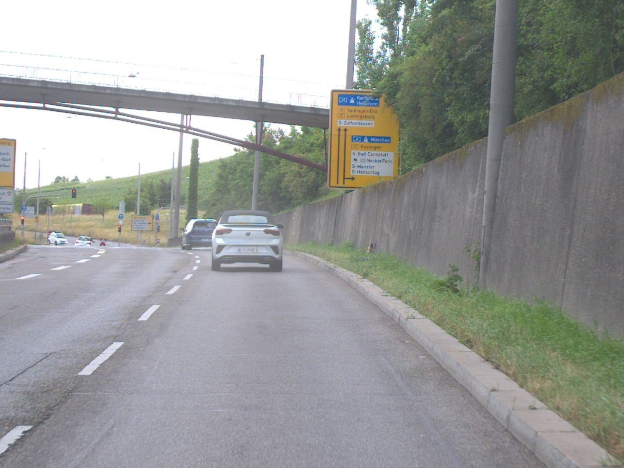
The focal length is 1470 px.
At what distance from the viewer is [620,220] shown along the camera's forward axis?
1408 cm

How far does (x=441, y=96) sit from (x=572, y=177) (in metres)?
21.1

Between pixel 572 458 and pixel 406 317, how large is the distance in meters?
11.5

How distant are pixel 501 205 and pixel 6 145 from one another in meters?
41.5

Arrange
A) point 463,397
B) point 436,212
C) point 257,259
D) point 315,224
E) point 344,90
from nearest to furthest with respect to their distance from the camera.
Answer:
point 463,397, point 436,212, point 257,259, point 344,90, point 315,224

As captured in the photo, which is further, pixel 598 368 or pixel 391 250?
pixel 391 250

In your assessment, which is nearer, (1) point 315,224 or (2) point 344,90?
(2) point 344,90

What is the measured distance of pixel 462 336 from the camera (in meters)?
15.5

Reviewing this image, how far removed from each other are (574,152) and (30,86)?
53829 mm

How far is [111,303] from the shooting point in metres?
22.2

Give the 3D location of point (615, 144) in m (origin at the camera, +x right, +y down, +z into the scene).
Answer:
(3.10, -0.90, 14.96)

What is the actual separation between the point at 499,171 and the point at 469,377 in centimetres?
1049

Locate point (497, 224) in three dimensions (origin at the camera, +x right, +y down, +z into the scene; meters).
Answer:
(2.74, -0.14, 21.70)

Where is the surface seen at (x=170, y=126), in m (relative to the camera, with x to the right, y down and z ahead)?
(-6.89, -5.22, 71.60)

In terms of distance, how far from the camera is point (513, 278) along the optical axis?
65.6 ft

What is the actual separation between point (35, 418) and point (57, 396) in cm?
115

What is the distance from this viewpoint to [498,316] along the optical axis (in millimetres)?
16314

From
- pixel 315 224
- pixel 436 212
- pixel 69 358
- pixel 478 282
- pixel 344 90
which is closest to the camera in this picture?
pixel 69 358

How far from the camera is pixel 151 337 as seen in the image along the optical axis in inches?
661

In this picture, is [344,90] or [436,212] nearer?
[436,212]

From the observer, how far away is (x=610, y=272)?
1428 centimetres

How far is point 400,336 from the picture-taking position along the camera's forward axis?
676 inches

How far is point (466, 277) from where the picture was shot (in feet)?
71.3
